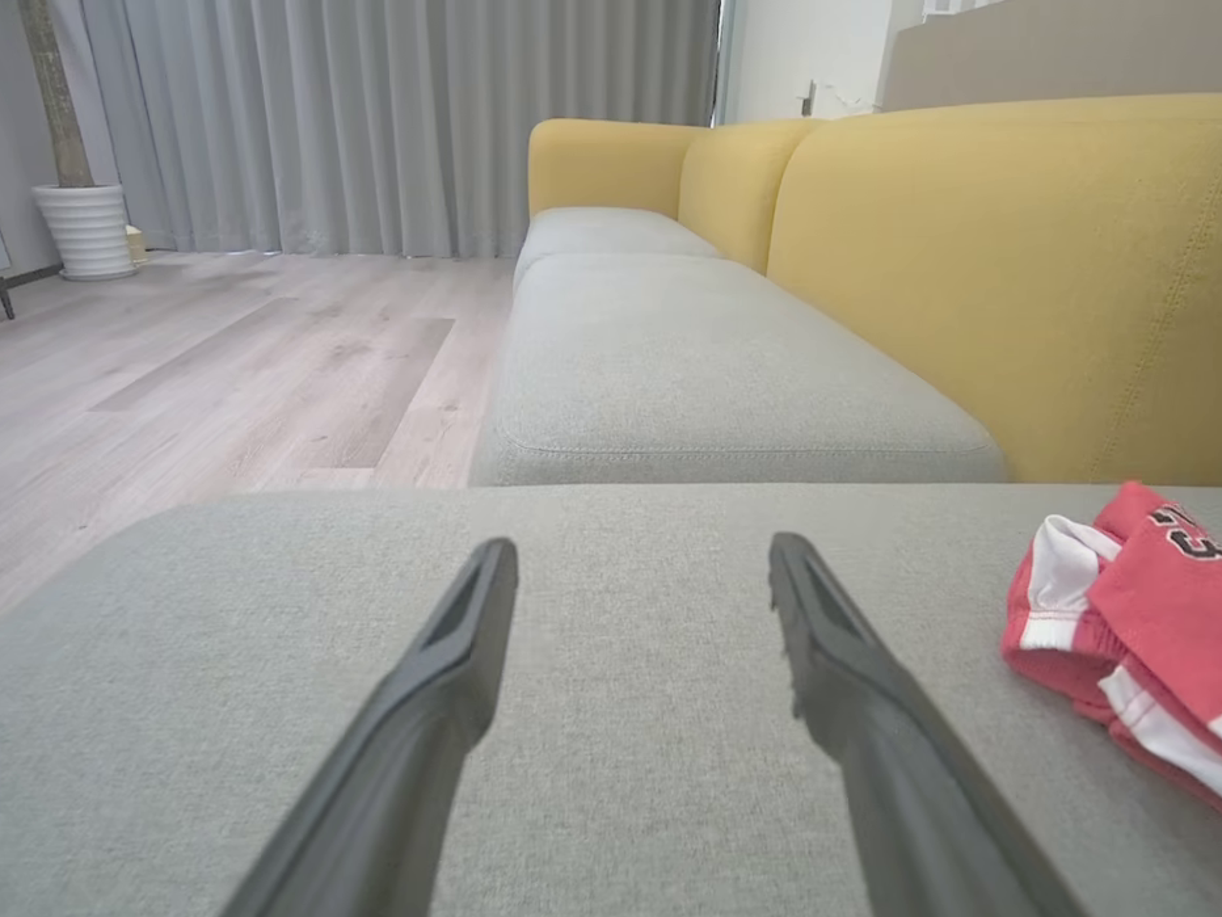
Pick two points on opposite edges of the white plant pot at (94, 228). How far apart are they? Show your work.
Physical span ≈ 27.7 cm
Edge pixels: (54, 236), (125, 223)
Span in pixels = √((125 − 54)² + (236 − 223)²) = 72 px
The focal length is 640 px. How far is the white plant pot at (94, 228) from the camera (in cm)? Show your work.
Depth = focal length × physical span ÷ span in pixels = 640 × 27.7 ÷ 72 = 246.2 cm
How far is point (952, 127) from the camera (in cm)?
89.5
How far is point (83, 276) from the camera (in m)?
2.666
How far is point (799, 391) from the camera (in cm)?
70.0
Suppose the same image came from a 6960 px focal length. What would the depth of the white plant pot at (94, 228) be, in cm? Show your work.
Depth = focal length × physical span ÷ span in pixels = 6960 × 27.7 ÷ 72 = 2677.7 cm
